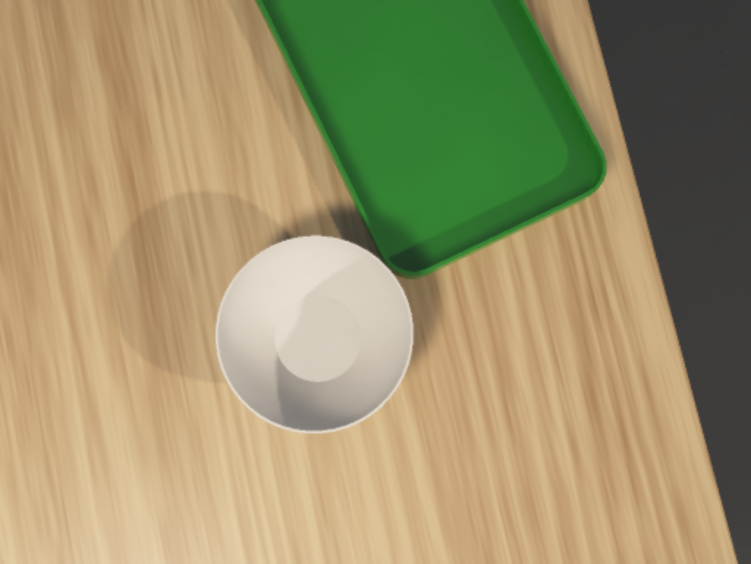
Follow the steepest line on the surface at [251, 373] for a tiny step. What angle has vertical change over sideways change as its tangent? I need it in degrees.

54

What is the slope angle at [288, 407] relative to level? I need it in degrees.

55

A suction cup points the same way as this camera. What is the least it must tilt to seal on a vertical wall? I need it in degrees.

82

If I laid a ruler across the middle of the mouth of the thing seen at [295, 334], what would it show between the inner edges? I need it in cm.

11.2

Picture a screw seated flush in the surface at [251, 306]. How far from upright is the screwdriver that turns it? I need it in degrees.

53

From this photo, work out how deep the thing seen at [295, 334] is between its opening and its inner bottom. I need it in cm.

4.3

